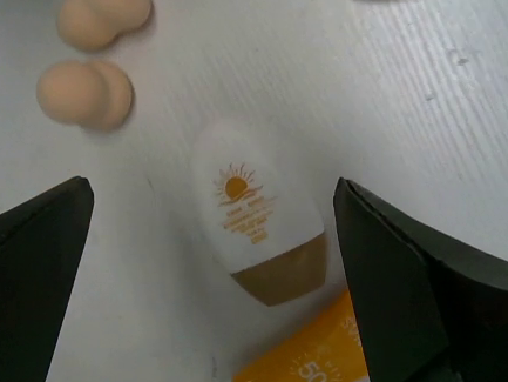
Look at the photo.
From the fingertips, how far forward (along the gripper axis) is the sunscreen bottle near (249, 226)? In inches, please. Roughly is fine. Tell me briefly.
The gripper's remaining advance to be level with the sunscreen bottle near (249, 226) is 1 inch.
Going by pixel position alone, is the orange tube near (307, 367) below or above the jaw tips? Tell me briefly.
In the photo, the orange tube near (307, 367) is below the jaw tips.
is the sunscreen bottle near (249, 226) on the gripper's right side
Yes
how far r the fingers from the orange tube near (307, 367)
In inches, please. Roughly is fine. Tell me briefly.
The orange tube near (307, 367) lies roughly 5 inches from the fingertips.
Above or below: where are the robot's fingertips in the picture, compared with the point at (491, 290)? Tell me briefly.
The robot's fingertips appear above the point at (491, 290) in the picture.
